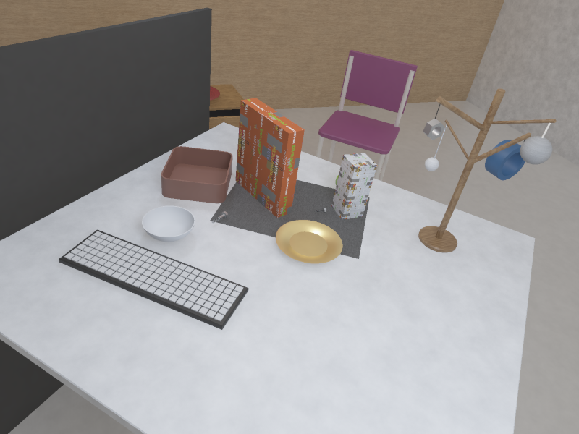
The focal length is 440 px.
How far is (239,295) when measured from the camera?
1.009 m

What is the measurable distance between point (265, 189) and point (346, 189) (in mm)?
239

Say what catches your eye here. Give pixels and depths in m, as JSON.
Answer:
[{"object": "nut", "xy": [433, 132], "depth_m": 1.009}, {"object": "plate", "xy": [309, 241], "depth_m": 1.213}, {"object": "box", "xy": [353, 185], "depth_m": 1.256}, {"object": "keyboard", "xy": [157, 278], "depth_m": 1.018}]

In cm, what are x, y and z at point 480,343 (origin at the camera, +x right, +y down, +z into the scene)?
(44.1, 29.1, 100.6)

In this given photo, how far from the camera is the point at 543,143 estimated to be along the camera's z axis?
3.106 ft

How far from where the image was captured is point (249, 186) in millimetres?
1364

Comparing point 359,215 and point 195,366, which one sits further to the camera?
point 359,215

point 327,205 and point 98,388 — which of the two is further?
point 327,205

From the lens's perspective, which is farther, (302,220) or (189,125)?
(189,125)

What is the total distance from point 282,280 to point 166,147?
813 millimetres

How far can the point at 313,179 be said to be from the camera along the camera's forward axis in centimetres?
149.7

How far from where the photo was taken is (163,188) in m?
1.285

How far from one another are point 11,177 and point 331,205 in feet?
2.905

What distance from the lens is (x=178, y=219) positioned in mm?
1203

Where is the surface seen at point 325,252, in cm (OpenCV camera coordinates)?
(9.7, 9.5, 118.7)

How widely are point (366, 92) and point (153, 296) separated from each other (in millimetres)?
2196

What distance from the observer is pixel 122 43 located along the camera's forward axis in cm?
126.8

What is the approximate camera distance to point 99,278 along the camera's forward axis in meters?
1.008
